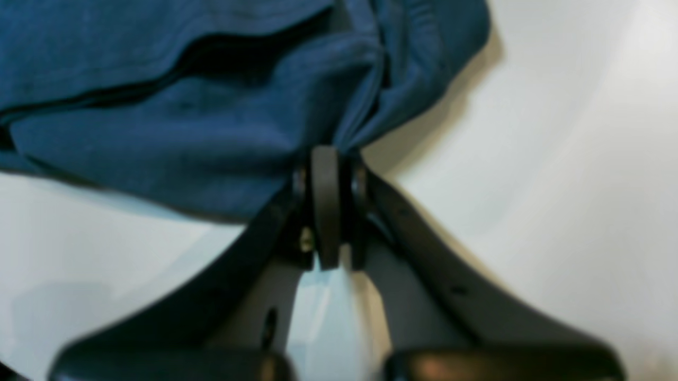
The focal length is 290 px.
(1) distance from camera to the spot at (642, 165)?
Solution: I'd say 4.2 inches.
(2) What's the range from the camera to the spot at (433, 24)?
Solution: Maybe 4.0 inches.
(3) is the camera less than 10 inches away from the spot at (113, 202)
Yes or no?
Solution: yes
(4) Judge whether the spot at (501, 148) lies more than 10 inches away from the camera. Yes or no?
Solution: no
(5) Tell me how far into the scene the spot at (134, 164) sits, measured from the camera.
Solution: Roughly 4.3 inches from the viewpoint.
(6) How long would a straight line from the spot at (113, 202) to the spot at (134, 164) be?
Solution: Close to 1.0 inches.
